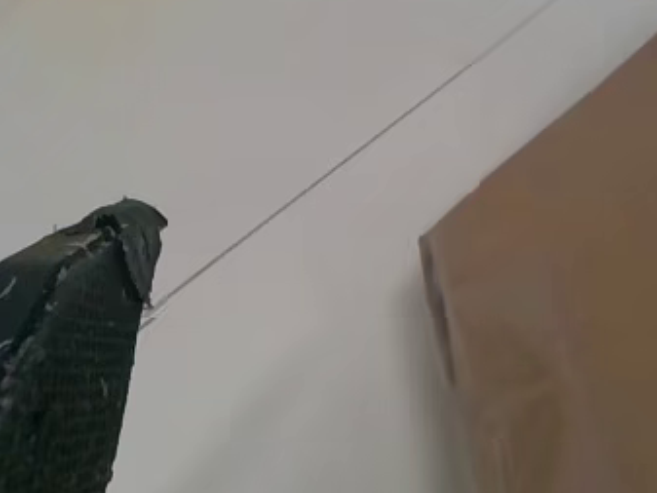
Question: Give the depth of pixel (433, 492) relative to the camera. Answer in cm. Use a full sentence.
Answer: Relative to the camera, pixel (433, 492) sits at a depth of 24.7 cm.

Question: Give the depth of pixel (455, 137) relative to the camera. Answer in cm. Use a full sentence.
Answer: Relative to the camera, pixel (455, 137) sits at a depth of 38.3 cm.

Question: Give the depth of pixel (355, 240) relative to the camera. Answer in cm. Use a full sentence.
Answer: Relative to the camera, pixel (355, 240) sits at a depth of 33.5 cm.

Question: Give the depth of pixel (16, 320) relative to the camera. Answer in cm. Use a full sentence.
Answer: Relative to the camera, pixel (16, 320) sits at a depth of 6.9 cm.

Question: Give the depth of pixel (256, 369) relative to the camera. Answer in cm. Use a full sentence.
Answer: Relative to the camera, pixel (256, 369) sits at a depth of 29.1 cm.

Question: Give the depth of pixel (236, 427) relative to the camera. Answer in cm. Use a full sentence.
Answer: Relative to the camera, pixel (236, 427) sits at a depth of 27.4 cm.

